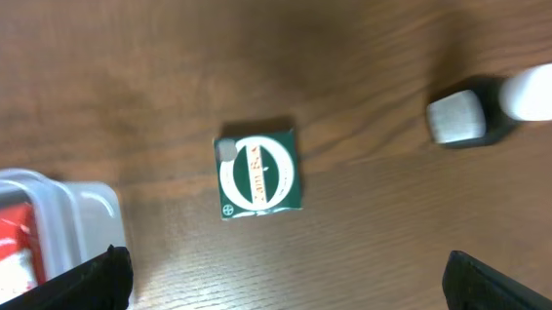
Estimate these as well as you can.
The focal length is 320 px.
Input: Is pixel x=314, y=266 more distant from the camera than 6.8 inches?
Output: yes
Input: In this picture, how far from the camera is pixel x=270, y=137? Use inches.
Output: approx. 9.6 inches
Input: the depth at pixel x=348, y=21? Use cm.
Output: approx. 27.6 centimetres
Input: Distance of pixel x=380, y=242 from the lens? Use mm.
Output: approx. 268 millimetres
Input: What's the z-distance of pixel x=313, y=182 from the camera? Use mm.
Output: approx. 269 millimetres
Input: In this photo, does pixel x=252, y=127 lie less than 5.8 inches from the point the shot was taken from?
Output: no
